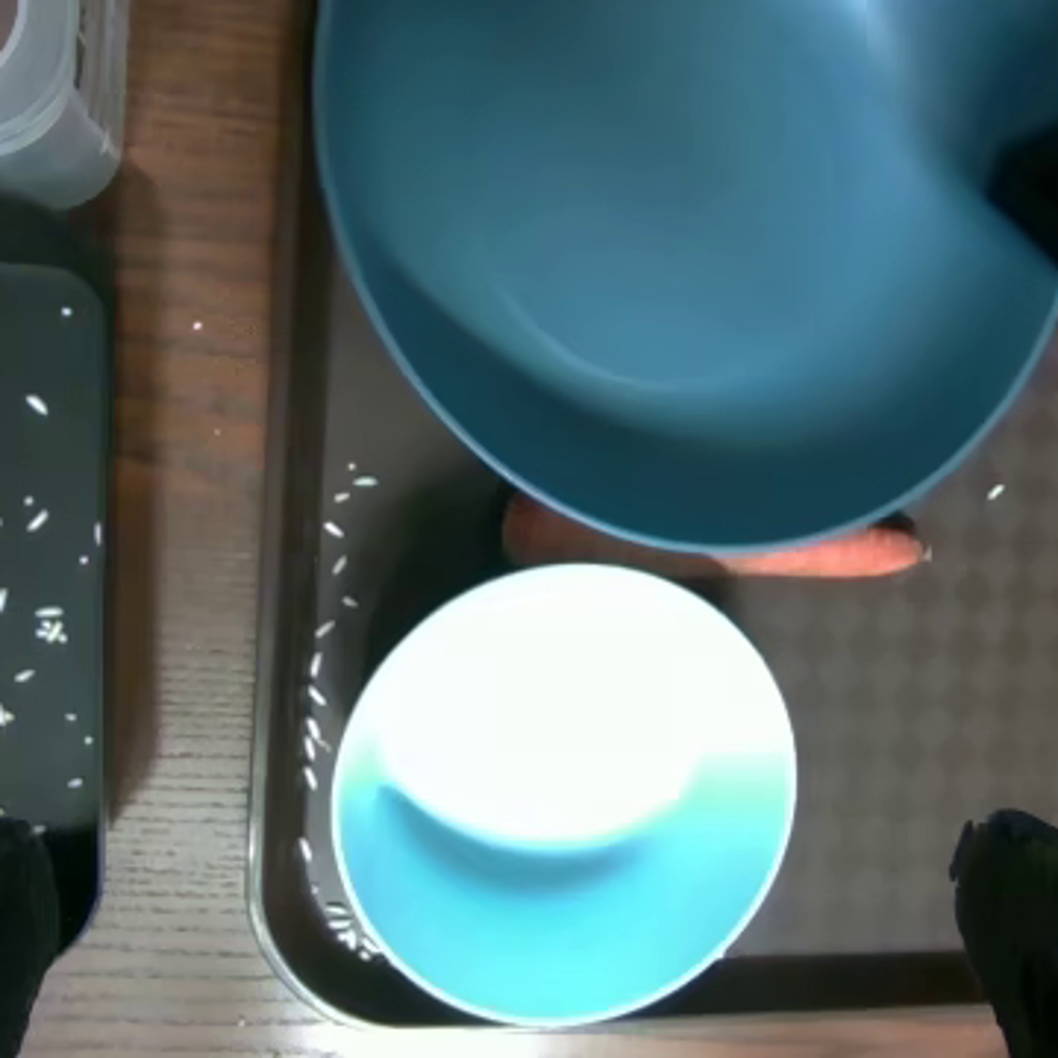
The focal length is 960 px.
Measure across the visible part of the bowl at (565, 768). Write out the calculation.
Actual span ≈ 11.9 cm
Opposite edges: (333, 794), (794, 794)
Span in the image = 794 - 333 = 461 px
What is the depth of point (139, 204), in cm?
25.5
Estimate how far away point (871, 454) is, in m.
0.262
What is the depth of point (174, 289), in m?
0.258
